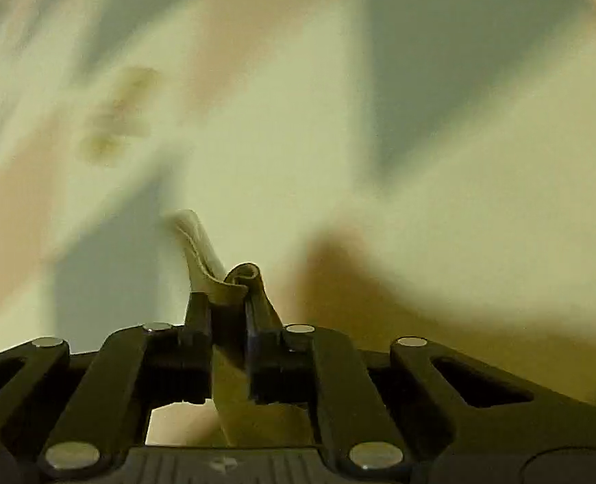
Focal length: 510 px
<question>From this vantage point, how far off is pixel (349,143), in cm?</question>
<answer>24.2</answer>
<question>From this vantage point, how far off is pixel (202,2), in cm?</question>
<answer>34.9</answer>
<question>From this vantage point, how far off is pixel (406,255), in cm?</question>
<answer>21.1</answer>
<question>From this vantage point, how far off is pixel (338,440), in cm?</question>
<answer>6.4</answer>
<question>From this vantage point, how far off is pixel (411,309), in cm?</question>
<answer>20.3</answer>
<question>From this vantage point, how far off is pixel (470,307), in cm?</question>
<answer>18.9</answer>
